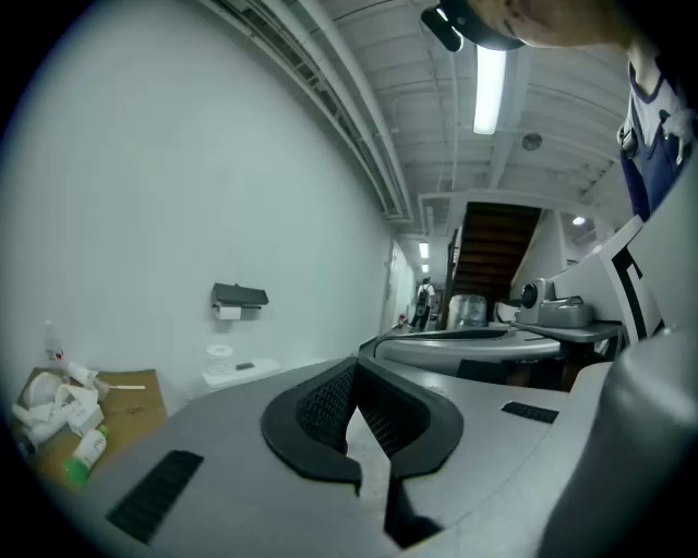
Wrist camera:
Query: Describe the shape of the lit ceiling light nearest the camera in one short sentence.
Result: It is a long, narrow rectangle.
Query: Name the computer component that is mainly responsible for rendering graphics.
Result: The graphics card (GPU)
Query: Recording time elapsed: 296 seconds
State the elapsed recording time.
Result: 296 seconds
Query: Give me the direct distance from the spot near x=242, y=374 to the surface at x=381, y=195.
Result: 2.30 m.
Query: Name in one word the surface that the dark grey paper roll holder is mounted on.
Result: Wall
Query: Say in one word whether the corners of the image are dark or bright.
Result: Dark
